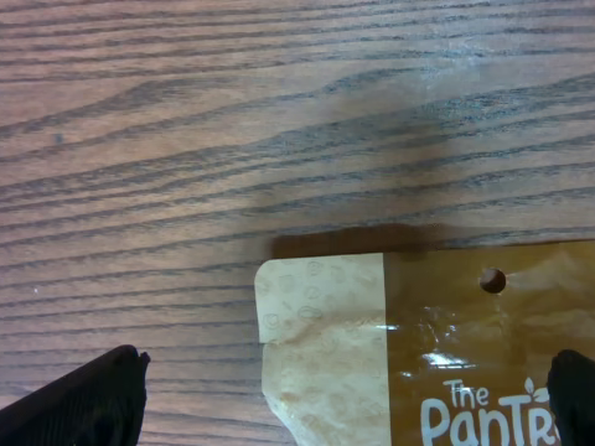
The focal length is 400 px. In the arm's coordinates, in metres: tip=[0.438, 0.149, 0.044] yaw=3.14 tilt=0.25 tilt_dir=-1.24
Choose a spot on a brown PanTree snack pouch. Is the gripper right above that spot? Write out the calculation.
Brown PanTree snack pouch: at (408, 353)
Spot straight below the gripper: (365, 314)
Error right in the picture ≈ 0.014 m
Error up in the picture ≈ -0.010 m
Picture right, in the arm's axes = (cos(yaw), sin(yaw)) = (cos(3.14), sin(3.14)) = (-1.000, 0.002)
Picture up, in the arm's axes = (-sin(yaw), cos(yaw)) = (-0.002, -1.000)
Move = error right × picture right + error up × picture up = 0.014 × (-1.000, 0.002) + (-0.010) × (-0.002, -1.000) = (-0.014, 0.010) m
Target = tip + move = (0.438, 0.149) + (-0.014, 0.010) = (0.424, 0.159) m
Length of the move = √((-0.014)² + 0.010²) = 0.017 m
Lined up (within 0.02 m)? 0.017 < 0.02, so yes
